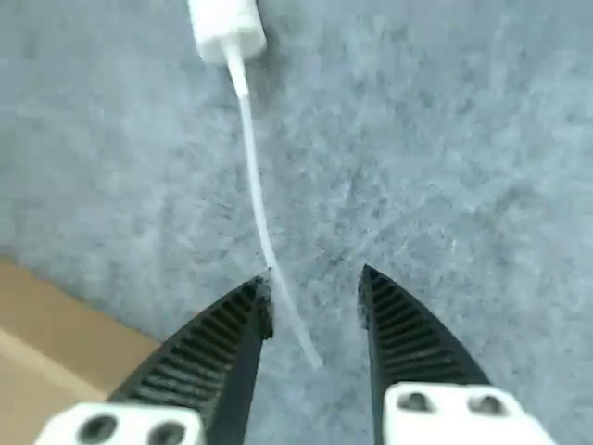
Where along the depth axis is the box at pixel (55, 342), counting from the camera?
around 12.8 cm
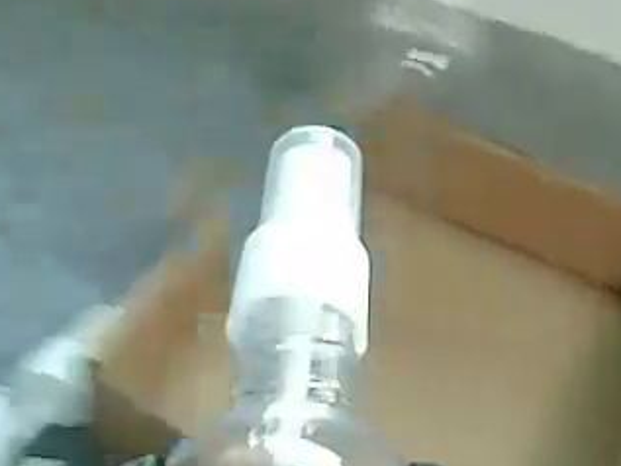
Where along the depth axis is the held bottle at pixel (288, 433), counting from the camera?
around 11.2 cm
